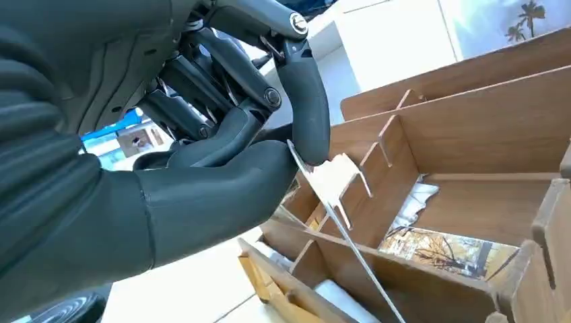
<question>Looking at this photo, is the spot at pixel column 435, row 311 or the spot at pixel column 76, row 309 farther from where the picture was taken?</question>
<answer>the spot at pixel column 76, row 309</answer>
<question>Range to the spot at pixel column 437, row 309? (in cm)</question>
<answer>roughly 10.4 cm</answer>
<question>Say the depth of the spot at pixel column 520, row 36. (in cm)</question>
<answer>roughly 56.1 cm</answer>
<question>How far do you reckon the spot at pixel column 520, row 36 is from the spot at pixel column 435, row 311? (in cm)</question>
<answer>roughly 67.6 cm</answer>
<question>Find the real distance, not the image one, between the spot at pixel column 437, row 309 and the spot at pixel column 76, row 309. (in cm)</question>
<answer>roughly 135.4 cm</answer>
